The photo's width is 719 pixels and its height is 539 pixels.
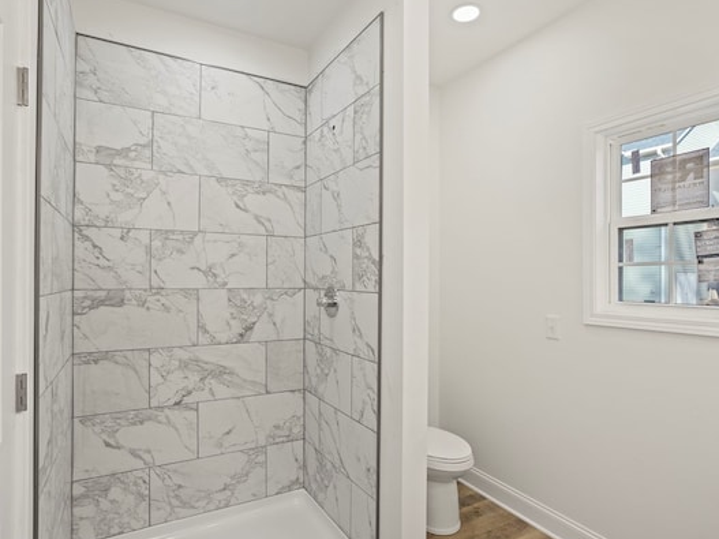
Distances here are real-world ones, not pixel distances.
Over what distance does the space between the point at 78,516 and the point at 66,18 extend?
2193 millimetres

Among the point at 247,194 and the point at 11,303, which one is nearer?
the point at 11,303

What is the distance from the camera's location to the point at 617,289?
2.19 meters

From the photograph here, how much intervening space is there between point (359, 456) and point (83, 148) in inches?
77.0

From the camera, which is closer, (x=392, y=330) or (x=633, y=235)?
(x=392, y=330)

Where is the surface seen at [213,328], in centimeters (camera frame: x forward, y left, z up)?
(234, 79, -32)

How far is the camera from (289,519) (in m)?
2.35

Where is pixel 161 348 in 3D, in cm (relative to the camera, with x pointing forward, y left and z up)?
(223, 102, -41)

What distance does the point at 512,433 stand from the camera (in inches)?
101

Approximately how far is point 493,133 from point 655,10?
98 centimetres

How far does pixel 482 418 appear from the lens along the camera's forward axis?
109 inches

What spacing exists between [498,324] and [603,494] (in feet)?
3.31

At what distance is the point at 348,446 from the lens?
209 cm

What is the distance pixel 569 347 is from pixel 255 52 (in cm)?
236

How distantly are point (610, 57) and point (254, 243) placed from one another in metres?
2.03

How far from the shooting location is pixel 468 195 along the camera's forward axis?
2.92m

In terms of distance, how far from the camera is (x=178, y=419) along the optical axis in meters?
2.25

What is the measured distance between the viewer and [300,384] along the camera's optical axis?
2573 millimetres

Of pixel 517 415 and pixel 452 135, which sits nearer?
pixel 517 415

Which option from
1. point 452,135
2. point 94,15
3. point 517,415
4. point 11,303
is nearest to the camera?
point 11,303

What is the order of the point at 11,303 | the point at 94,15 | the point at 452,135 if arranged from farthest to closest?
the point at 452,135
the point at 94,15
the point at 11,303

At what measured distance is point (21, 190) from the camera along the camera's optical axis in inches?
42.9

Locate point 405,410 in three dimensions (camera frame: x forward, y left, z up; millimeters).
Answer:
(1723, -185, -559)
